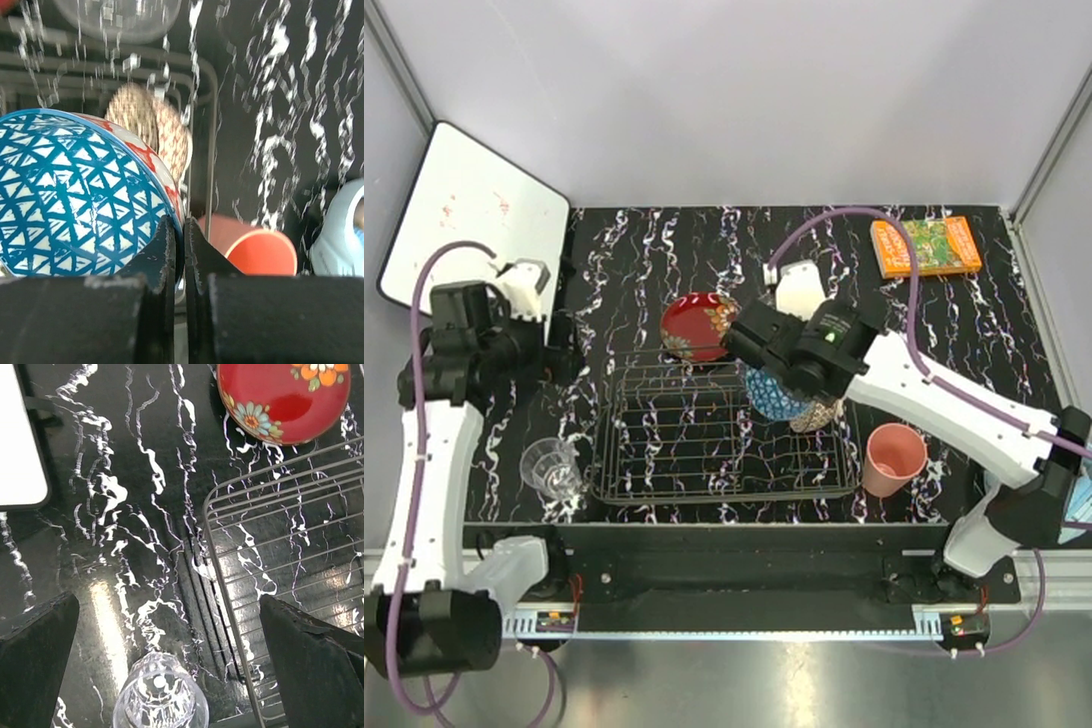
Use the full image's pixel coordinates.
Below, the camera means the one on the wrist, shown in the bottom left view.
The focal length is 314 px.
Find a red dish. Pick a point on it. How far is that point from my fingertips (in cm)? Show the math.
Where the fingertips would meet: pixel (170, 599), depth: about 14.9 cm
Red dish: pixel (285, 400), depth: about 36.5 cm
Forward = object depth - fingertip depth = 36.5 - 14.9 = 21.6 cm
Right of the fingertips: about 13.3 cm
Down from the fingertips: about -20.7 cm
Straight-line distance = sqrt(forward^2 + right^2 + down^2) = sqrt(21.6^2 + 13.3^2 + (-20.7)^2) = 32.7 cm
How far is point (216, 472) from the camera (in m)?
0.36
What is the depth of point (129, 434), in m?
0.35
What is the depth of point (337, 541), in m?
0.38
